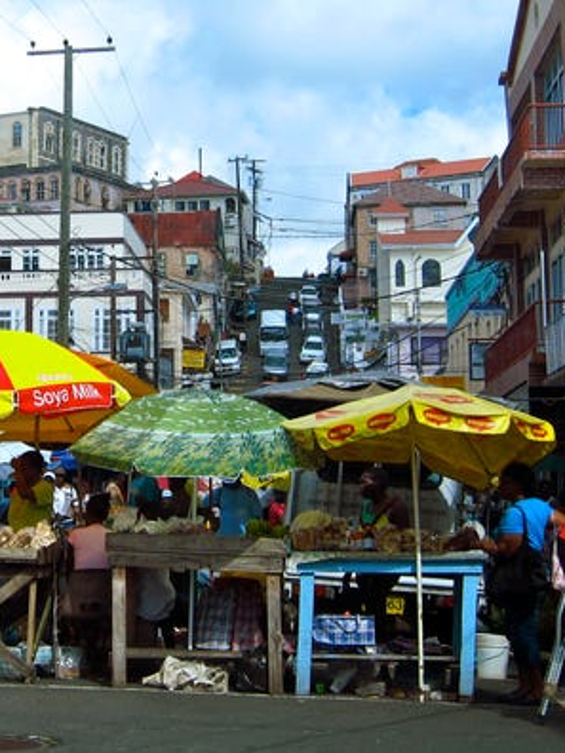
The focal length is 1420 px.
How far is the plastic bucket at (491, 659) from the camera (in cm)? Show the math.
Edges: (493, 633), (493, 680)
Actual size ≈ 39.7 cm
Size in pixels = 680 − 633 = 47 px
Distance = focal length × actual size ÷ size in pixels = 1420 × 39.7 ÷ 47 = 1199.4 cm
